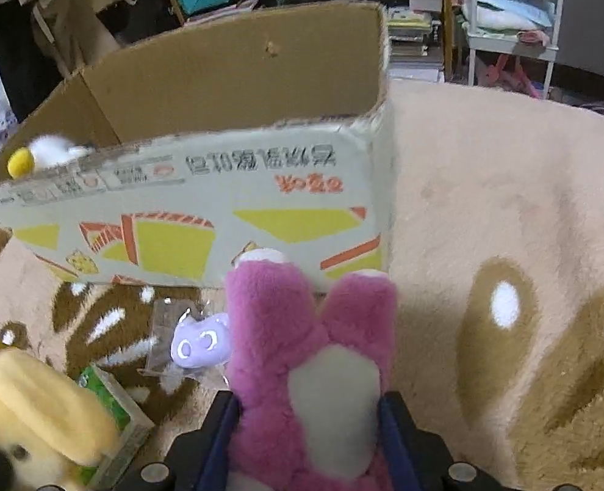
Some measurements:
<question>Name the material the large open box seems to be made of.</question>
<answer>Cardboard</answer>
<question>I want to know how far the spot at pixel (171, 2) is from the camera. A rough figure will do.</question>
<answer>~805 mm</answer>
<question>What distance separates the small lavender toy @ (203, 348) from the camera? A rough figure will do.</question>
<answer>~188 mm</answer>
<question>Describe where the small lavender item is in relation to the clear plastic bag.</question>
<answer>The small lavender item is in the clear plastic bag.</answer>
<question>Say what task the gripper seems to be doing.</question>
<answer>Putting soft toys into a box</answer>
<question>Out of the spot at pixel (96, 353) and the spot at pixel (129, 443), which is closer in?</question>
<answer>The spot at pixel (129, 443)</answer>
<question>Camera distance of the spot @ (310, 406)? A rough figure will do.</question>
<answer>~104 mm</answer>
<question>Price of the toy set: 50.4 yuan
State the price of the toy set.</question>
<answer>50.4 yuan</answer>
